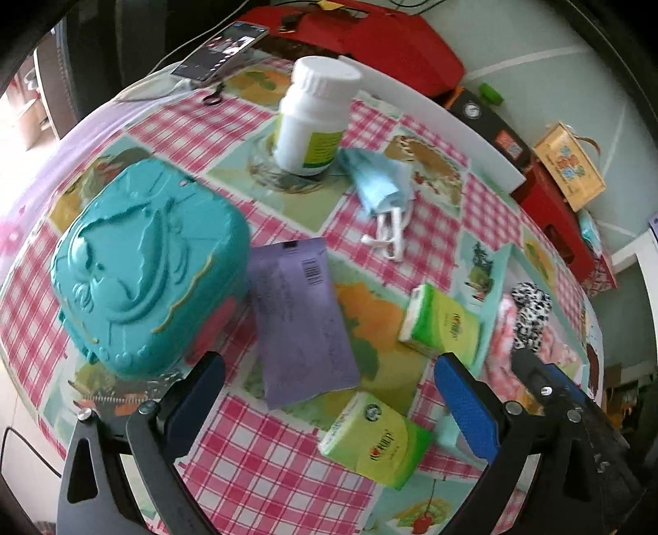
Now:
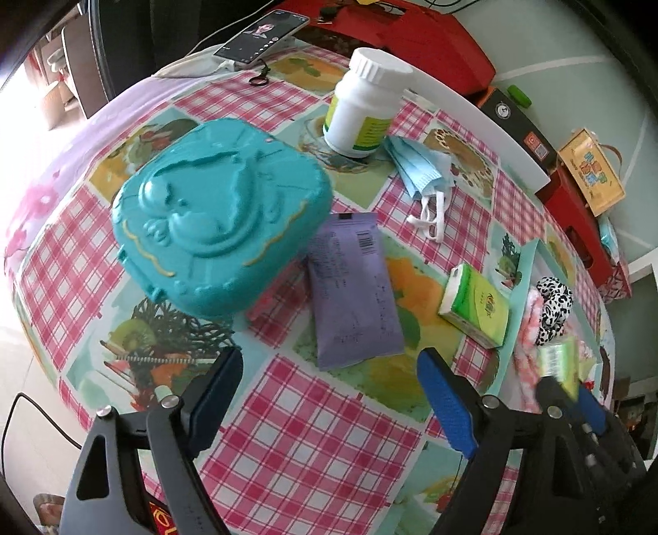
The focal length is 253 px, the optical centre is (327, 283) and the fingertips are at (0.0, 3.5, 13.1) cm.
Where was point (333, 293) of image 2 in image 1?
[278, 329]
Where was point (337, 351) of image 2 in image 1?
[285, 390]
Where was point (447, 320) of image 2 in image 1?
[409, 346]
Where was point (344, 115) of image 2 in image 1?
[290, 133]
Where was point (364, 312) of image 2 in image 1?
[312, 348]
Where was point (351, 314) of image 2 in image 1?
[297, 350]
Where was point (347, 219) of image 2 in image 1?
[292, 248]
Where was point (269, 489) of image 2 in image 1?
[234, 520]
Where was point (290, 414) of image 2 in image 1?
[245, 451]
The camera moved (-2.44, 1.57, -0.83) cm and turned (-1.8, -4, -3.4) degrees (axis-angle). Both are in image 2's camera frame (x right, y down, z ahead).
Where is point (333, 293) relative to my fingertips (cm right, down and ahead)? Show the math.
Same point in image 1: (278, 329)
Lens distortion: small
Corrected for the turn = (278, 329) rotated by (1.8, 4, 3.4) degrees = (294, 318)
Parallax in x = 294 − 333 = -39 px
Pixels from centre = 294 − 327 = -33 px
Depth = (focal length × move right − pixels from centre × move ahead) ÷ parallax = (253 × (-2.44) − (-33) × (-0.83)) ÷ (-39) = (-617.32 − 27.39) ÷ (-39) = -644.71 ÷ (-39) = 16.5 cm
Right of the camera = (x − centre x) × depth ÷ focal length = (333 − 327) × 16.5 ÷ 253 = 0.4 cm
Down from the camera = (y − centre y) × depth ÷ focal length = (293 − 283) × 16.5 ÷ 253 = 0.7 cm
From the fingertips = (right, down, depth) − fingertips = (0.4, 0.7, 16.5) − (0.0, 3.5, 13.1) = (0.4, -2.8, 3.4) cm
Would closing now pinch that exact spot? no
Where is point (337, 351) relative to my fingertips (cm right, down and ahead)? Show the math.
Same point in image 1: (285, 390)
Lens distortion: too large to triangulate
Depth ≈ 14.7 cm
Right of the camera ≈ 0.6 cm
Down from the camera ≈ 4.1 cm
From the fingertips = (right, down, depth) − fingertips = (0.6, 4.1, 14.7) − (0.0, 3.5, 13.1) = (0.6, 0.6, 1.6) cm
Would closing now pinch that exact spot? maybe
